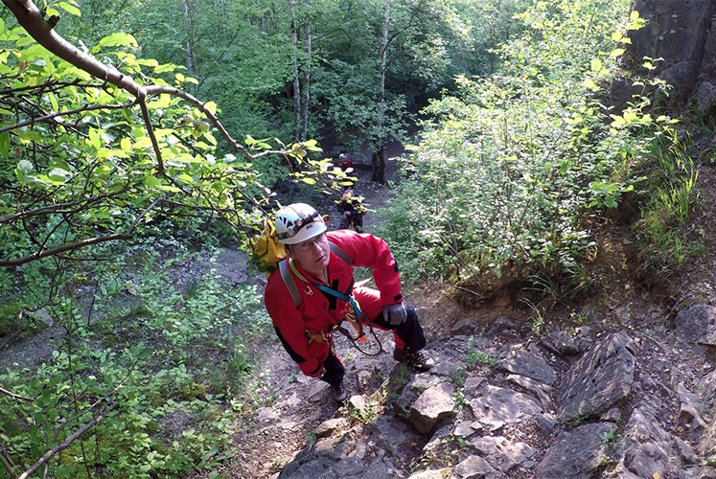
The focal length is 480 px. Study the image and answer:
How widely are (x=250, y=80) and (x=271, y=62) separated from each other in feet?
3.17

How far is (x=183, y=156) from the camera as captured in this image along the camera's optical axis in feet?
8.48

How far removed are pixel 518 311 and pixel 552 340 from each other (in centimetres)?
59

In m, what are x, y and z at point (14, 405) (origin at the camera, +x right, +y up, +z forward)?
(-2.79, -1.35, 3.90)

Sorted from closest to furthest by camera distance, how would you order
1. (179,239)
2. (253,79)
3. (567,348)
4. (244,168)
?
1. (244,168)
2. (567,348)
3. (179,239)
4. (253,79)

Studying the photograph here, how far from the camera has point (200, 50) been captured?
41.3 feet

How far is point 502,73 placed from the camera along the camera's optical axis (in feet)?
37.2

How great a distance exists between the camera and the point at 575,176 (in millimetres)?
5059

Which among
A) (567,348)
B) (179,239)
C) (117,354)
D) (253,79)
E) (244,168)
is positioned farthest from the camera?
(253,79)

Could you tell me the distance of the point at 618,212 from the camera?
521cm

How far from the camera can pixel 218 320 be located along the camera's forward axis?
6070 millimetres

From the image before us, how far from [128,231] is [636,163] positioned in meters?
5.32

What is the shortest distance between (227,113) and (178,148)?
33.9ft

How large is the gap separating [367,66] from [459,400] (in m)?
15.1

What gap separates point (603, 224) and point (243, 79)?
993 centimetres

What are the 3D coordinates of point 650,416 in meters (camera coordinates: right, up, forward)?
(2.03, -1.23, 3.33)

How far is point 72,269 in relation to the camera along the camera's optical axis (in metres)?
5.56

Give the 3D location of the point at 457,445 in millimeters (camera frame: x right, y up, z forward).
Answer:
(782, -1621, 3771)

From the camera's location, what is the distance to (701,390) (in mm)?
3467

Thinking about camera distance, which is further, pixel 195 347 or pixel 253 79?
pixel 253 79

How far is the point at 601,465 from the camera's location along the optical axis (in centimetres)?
308

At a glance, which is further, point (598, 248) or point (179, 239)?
point (179, 239)

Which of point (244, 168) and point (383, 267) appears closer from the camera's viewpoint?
point (244, 168)
